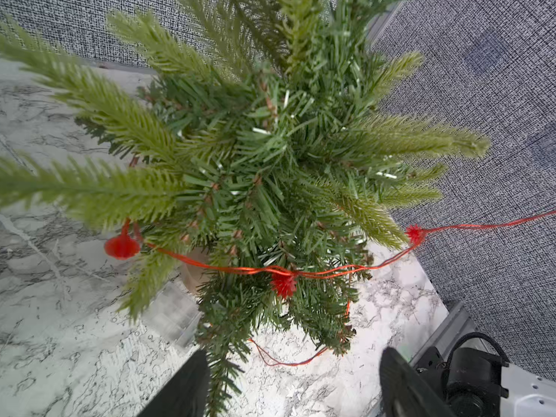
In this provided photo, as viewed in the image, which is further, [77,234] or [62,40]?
[62,40]

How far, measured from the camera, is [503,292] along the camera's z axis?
0.576 meters

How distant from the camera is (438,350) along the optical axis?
1.685ft

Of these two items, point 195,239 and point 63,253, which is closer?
point 195,239

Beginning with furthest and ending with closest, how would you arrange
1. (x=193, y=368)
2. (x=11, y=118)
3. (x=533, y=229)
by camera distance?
1. (x=533, y=229)
2. (x=11, y=118)
3. (x=193, y=368)

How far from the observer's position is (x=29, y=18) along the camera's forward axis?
429 millimetres

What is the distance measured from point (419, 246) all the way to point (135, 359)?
0.729m

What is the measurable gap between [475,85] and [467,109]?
0.048m

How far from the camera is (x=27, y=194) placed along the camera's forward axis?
0.084 meters

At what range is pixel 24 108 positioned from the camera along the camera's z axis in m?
0.380

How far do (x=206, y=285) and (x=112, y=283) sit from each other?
21.4 cm

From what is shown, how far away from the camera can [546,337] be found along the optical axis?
1.720ft

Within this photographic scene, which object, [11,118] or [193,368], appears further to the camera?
[11,118]

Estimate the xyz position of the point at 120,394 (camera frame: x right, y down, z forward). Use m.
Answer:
(-0.172, 0.192, 0.276)

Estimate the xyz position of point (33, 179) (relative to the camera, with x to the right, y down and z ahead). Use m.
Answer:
(-0.079, -0.009, 0.086)

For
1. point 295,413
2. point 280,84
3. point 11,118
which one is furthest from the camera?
point 11,118

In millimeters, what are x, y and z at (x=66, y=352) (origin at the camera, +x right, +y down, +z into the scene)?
(-227, 146, 275)

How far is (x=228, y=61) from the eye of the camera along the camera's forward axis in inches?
6.48

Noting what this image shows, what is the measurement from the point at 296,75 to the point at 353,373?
1.464 ft

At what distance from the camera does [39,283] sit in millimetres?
294

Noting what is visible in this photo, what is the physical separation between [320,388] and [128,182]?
399mm

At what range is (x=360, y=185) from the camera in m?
0.161

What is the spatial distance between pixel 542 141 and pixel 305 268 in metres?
0.638
